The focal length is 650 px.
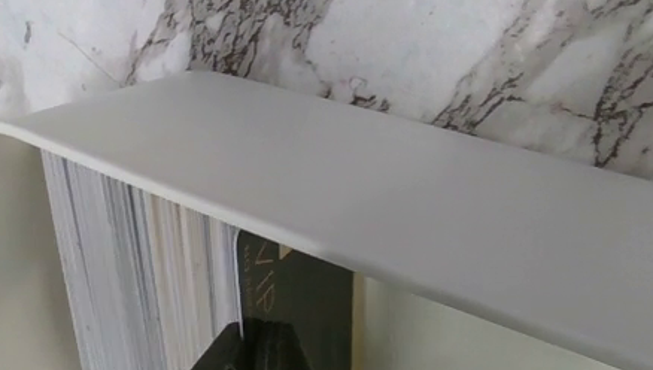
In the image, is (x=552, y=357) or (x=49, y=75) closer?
(x=552, y=357)

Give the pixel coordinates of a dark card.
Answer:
[312, 315]

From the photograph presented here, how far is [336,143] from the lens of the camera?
0.514 feet

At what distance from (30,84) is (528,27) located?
182 millimetres

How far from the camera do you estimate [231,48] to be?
0.20 meters

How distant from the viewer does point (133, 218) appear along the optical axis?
0.15 metres

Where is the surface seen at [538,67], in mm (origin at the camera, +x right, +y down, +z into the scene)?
(50, -27, 161)

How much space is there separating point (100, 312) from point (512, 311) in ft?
0.39

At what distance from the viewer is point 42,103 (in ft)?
0.81

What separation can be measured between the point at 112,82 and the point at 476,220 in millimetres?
150

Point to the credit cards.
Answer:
(140, 285)

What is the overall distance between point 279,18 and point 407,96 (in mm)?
43

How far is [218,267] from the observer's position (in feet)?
0.48

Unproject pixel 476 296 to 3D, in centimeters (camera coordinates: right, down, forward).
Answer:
(2.3, 1.7, 10.0)

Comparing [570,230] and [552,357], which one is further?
[552,357]

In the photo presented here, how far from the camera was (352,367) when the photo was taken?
0.20 metres

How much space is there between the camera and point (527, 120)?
0.17m

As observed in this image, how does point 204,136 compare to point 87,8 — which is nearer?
point 204,136

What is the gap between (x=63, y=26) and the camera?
0.23 metres
